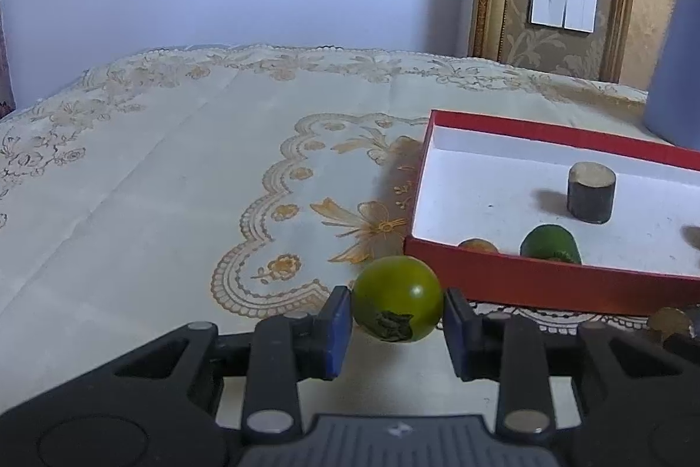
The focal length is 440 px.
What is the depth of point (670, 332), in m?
0.171
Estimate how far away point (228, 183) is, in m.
0.297
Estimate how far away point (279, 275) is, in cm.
21.9
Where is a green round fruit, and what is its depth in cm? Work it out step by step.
Location: (396, 294)
Endpoints: (397, 255), (397, 342)
Size in the image = 342 - 255 = 87 px
Real size ≈ 2.9 cm
Depth = focal length * real size / size in the image = 440 * 2.9 / 87 = 14.7 cm
